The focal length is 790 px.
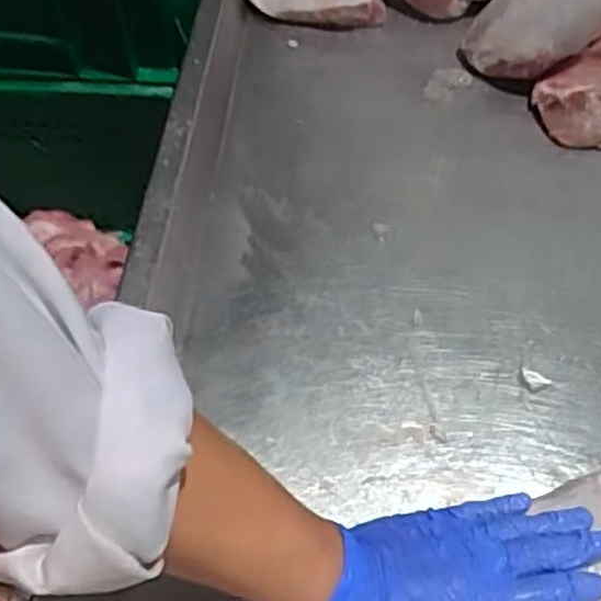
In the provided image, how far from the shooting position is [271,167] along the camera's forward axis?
75.5 centimetres

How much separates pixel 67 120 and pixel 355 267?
47.5 cm

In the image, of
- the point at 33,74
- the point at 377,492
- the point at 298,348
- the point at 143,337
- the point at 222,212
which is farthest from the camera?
the point at 33,74

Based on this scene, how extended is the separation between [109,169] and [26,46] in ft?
0.547

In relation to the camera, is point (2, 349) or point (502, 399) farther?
point (502, 399)

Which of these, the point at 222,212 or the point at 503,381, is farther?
the point at 222,212

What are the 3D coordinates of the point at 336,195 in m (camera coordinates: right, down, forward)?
(0.034, -0.097, 0.728)

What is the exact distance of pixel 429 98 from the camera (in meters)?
0.810

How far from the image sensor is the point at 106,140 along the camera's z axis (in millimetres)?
989

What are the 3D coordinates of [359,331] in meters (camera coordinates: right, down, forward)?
(0.049, 0.025, 0.640)

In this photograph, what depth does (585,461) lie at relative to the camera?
0.566 m

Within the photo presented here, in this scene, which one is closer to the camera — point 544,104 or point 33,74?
point 544,104

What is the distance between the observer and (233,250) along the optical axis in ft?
2.315

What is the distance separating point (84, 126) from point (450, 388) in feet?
1.957

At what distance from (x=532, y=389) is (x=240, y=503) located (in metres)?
0.301

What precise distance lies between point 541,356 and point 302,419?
20.1 centimetres

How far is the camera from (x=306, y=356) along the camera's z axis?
0.626 meters

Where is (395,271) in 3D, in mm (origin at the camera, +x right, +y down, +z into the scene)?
(83, -25, 674)

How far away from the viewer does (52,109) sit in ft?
3.176

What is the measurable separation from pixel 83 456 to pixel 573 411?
1.298 ft

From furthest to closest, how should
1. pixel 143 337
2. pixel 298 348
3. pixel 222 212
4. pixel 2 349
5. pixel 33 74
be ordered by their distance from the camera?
pixel 33 74
pixel 222 212
pixel 298 348
pixel 143 337
pixel 2 349

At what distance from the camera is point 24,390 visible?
0.318 metres

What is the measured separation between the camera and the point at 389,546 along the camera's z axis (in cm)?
44.7
